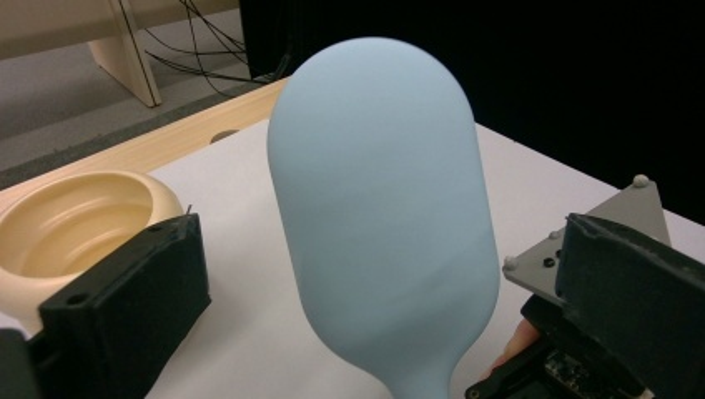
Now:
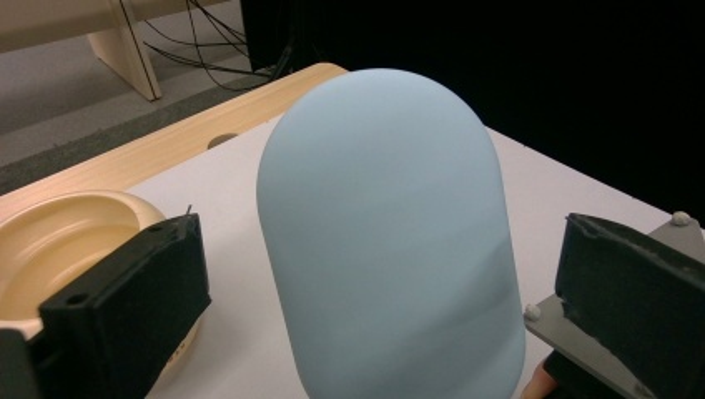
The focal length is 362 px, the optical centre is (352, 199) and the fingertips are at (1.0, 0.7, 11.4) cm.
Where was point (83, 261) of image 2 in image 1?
[99, 238]
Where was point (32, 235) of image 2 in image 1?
[49, 211]
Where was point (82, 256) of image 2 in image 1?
[97, 233]
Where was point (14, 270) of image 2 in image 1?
[33, 242]
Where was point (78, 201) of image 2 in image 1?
[95, 180]
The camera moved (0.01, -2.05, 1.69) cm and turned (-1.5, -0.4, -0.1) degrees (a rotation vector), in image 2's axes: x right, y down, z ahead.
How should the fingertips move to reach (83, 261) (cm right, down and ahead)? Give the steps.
Same point in image 1: (99, 238)
Lens distortion: small
Corrected for the turn = (99, 238) rotated by (1.5, 0.4, 0.1) degrees = (103, 228)
Disparity in y = 228 - 261 = -33 px
Pixels from centre = 228 - 199 = 29 px
Depth = (focal length × move down - pixels from centre × move ahead) / disparity = (362 × (-2.05) - 29 × 1.69) / (-33) = (-742.1 - 49.01) / (-33) = -791.11 / (-33) = 24.0 cm
Right of the camera ≈ -18.0 cm
Down from the camera ≈ 4.2 cm
Offset = (right, down, depth) - fingertips = (-18.0, 4.2, 24.0) - (1.0, 0.7, 11.4) = (-19.0, 3.5, 12.6) cm
Between the fingers? no
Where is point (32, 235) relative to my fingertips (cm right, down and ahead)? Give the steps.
Same point in image 1: (49, 211)
Lens distortion: small
Corrected for the turn = (49, 211) rotated by (1.5, 0.4, 0.1) degrees = (53, 201)
Disparity in y = 201 - 235 = -34 px
Pixels from centre = 201 - 199 = 2 px
Depth = (focal length × move down - pixels from centre × move ahead) / disparity = (362 × (-2.05) - 2 × 1.69) / (-34) = (-742.1 - 3.38) / (-34) = -745.48 / (-34) = 21.9 cm
Right of the camera ≈ -19.6 cm
Down from the camera ≈ 2.2 cm
Offset = (right, down, depth) - fingertips = (-19.6, 2.2, 21.9) - (1.0, 0.7, 11.4) = (-20.6, 1.5, 10.5) cm
Between the fingers? no
